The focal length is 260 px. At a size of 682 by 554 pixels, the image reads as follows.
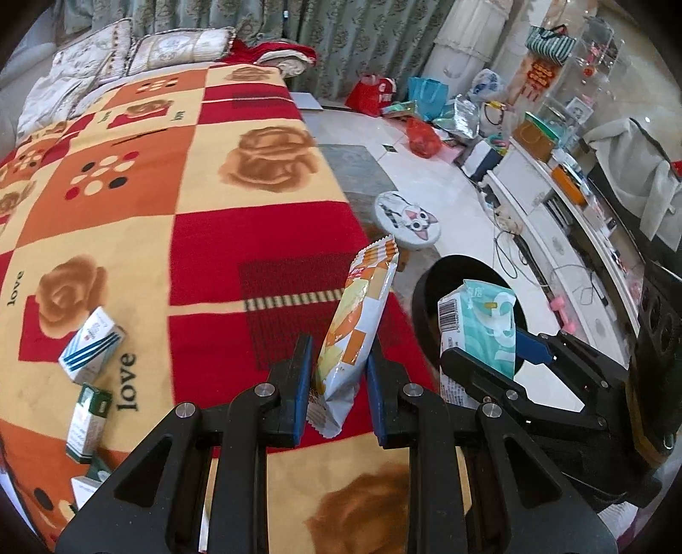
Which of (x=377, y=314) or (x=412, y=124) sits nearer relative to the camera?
(x=377, y=314)

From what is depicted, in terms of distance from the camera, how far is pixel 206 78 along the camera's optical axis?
0.55 meters

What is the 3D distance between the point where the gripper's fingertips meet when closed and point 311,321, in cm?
11.4

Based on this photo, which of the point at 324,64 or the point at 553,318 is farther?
the point at 324,64

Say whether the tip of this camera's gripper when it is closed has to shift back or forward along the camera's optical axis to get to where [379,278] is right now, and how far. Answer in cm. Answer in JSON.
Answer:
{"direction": "back", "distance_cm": 1.9}

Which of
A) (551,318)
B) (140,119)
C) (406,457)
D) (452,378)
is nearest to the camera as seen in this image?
(452,378)

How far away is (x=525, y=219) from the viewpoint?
4.200 ft

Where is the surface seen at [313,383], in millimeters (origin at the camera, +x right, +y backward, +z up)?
(-10, -106, -44)

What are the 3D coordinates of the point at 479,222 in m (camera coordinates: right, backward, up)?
(0.817, -1.330, 0.326)

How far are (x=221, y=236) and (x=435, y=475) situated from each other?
28.4 centimetres

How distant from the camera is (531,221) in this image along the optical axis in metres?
1.25

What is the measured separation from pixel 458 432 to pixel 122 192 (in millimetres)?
431

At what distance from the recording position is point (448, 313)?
14.9 cm

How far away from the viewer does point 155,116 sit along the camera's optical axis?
0.39 metres

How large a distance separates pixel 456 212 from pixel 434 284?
115.2 centimetres

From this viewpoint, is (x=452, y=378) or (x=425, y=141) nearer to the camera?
(x=452, y=378)

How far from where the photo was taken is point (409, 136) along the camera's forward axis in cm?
155.7

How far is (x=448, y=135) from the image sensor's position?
1.59 m

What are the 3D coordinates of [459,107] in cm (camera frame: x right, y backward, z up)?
(88.7, -146.5, 124.7)

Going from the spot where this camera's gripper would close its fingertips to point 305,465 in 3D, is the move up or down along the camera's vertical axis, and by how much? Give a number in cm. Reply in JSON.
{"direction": "down", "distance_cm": 11.5}

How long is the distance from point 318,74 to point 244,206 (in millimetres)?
1954

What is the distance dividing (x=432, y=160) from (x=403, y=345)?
5.604ft

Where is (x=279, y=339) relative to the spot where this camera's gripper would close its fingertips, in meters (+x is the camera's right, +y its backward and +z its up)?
(-0.051, -0.095, -0.018)

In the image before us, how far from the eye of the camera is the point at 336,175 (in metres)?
1.18

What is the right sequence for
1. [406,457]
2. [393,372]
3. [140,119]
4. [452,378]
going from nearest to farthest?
[393,372] < [452,378] < [406,457] < [140,119]

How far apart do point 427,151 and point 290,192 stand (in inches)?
62.53

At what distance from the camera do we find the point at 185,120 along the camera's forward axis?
390 mm
